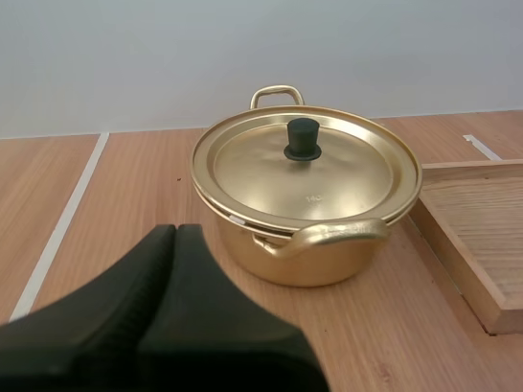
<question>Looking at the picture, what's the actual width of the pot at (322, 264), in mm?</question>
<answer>The pot at (322, 264): about 167mm.</answer>
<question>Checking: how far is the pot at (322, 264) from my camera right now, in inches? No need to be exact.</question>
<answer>Close to 10in.</answer>
